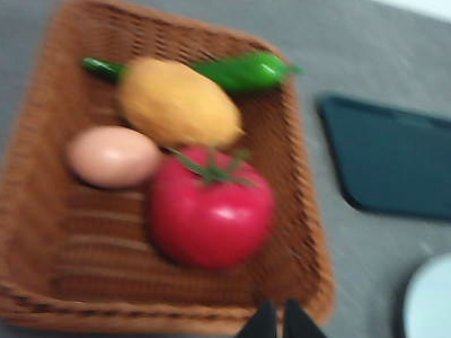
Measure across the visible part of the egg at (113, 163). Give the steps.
Physical size ≈ 4.2 cm
Opposite edges: (113, 126), (113, 188)
Size in pixels = 188 - 126 = 62 px
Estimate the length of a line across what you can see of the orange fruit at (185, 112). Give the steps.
Physical size ≈ 9.7 cm
Opposite edges: (121, 74), (235, 141)
Size in pixels = √((235 - 121)² + (141 - 74)²) = 132 px
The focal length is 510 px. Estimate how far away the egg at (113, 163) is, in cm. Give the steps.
Depth = focal length × physical size / size in pixels = 510 × 4.2 / 62 = 34.5 cm
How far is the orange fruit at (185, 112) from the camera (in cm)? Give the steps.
Depth = focal length × physical size / size in pixels = 510 × 9.7 / 132 = 37.5 cm
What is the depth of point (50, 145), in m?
0.33
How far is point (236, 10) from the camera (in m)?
0.61
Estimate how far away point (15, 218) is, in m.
0.27
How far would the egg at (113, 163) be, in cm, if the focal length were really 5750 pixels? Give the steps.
Depth = focal length × physical size / size in pixels = 5750 × 4.2 / 62 = 389.5 cm
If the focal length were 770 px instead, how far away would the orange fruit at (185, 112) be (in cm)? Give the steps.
Depth = focal length × physical size / size in pixels = 770 × 9.7 / 132 = 56.6 cm
